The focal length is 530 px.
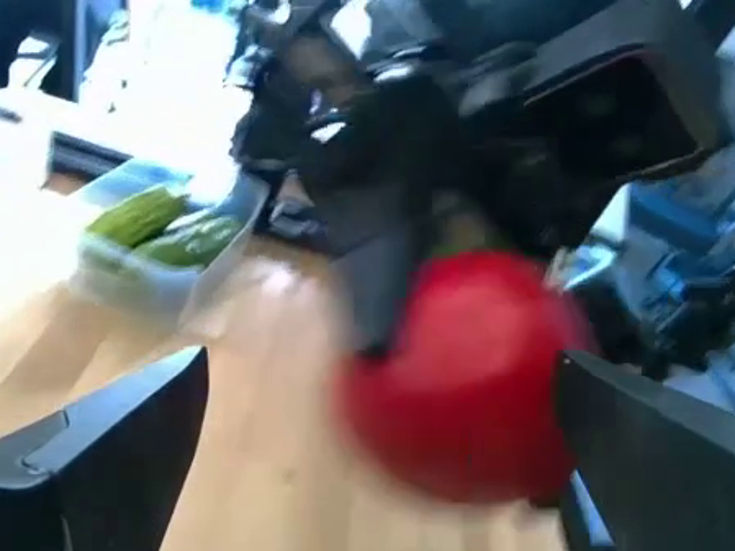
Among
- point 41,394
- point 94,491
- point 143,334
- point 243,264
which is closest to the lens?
point 94,491

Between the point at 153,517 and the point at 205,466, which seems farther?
the point at 205,466

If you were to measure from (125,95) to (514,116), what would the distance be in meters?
2.688

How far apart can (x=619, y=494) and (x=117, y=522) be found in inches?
3.13

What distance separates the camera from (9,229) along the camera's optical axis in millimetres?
507

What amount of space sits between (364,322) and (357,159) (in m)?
0.054

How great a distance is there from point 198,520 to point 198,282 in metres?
0.198

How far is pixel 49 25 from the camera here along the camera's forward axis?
192.4cm

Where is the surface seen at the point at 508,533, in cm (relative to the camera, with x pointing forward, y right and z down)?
(43.9, 11.5, 21.3)

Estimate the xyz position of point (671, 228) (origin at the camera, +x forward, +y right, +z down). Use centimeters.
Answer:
(237.9, 131.5, -20.5)

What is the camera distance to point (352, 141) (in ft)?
0.513

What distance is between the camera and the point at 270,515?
0.378m

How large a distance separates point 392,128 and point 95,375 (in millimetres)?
368

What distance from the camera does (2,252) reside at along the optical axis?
0.481 meters

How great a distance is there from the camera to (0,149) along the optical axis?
57.1 centimetres

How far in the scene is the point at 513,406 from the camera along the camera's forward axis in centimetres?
12.2

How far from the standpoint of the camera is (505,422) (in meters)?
0.122

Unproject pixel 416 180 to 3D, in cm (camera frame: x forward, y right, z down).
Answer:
(15.9, 1.4, -2.8)

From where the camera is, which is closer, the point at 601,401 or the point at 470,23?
the point at 601,401

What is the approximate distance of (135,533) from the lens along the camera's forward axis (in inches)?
3.01

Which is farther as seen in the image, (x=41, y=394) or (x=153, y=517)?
(x=41, y=394)

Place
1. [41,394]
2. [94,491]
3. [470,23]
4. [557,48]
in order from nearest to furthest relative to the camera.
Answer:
[94,491] → [557,48] → [470,23] → [41,394]

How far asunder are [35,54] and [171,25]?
0.951 metres
